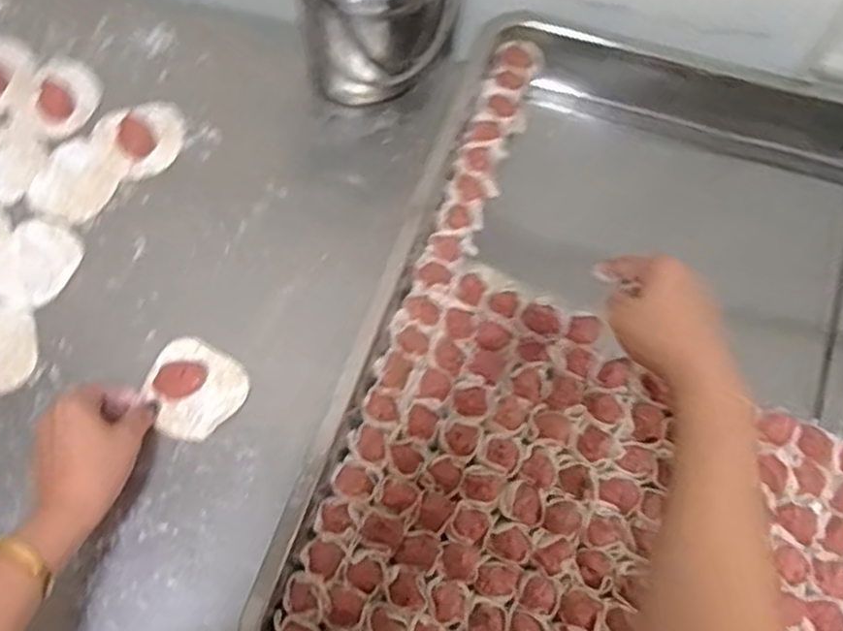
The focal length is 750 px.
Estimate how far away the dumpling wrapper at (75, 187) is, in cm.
68.7
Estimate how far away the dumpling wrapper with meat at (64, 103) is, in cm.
70.8
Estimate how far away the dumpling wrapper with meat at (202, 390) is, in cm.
59.7
